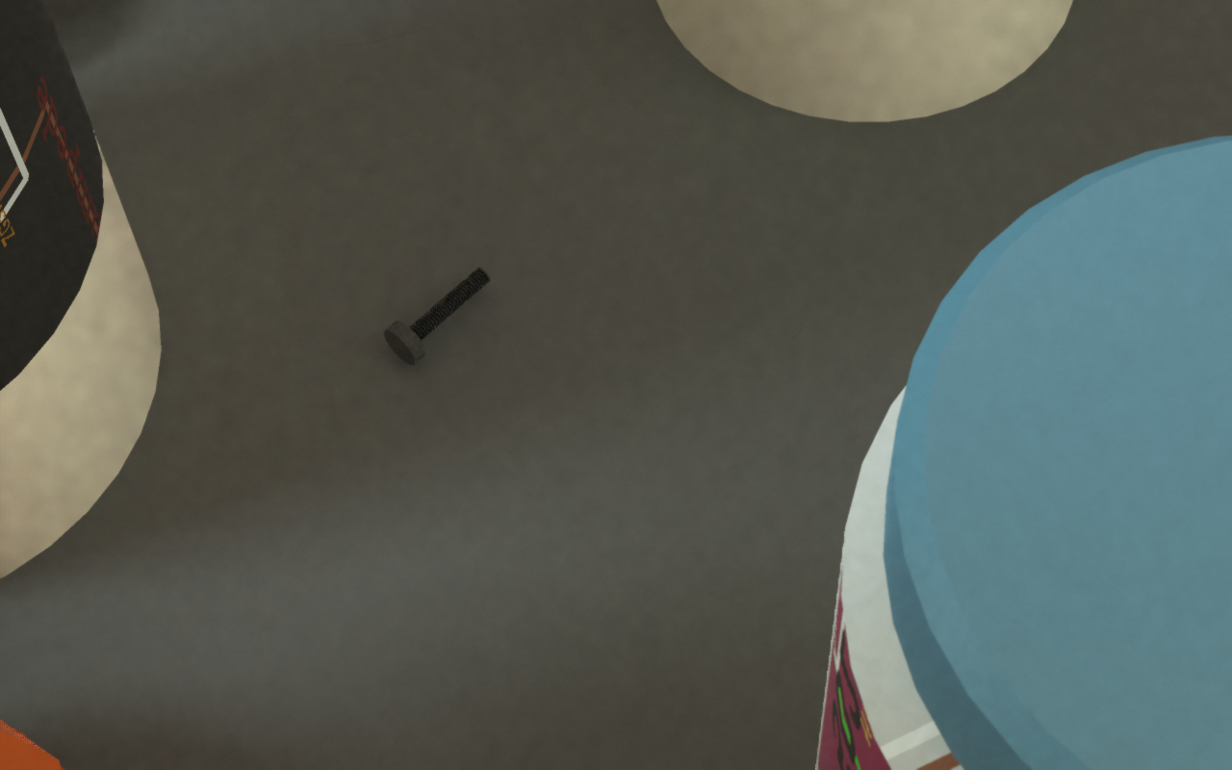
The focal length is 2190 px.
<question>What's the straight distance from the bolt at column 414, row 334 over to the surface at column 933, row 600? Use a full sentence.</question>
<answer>Measured in 3D, the distance from the bolt at column 414, row 334 to the surface at column 933, row 600 is 19.6 centimeters.</answer>
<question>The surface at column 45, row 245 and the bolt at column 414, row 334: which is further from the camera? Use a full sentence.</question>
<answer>Measured from the camera, the farther of the surface at column 45, row 245 and the bolt at column 414, row 334 is the bolt at column 414, row 334.</answer>
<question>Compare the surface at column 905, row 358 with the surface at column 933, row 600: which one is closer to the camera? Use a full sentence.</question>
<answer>Between the surface at column 905, row 358 and the surface at column 933, row 600, the one more in the foreground is the surface at column 933, row 600.</answer>
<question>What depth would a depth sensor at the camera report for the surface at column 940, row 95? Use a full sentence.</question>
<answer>In camera coordinates, the surface at column 940, row 95 has a depth of 36.5 centimeters.</answer>
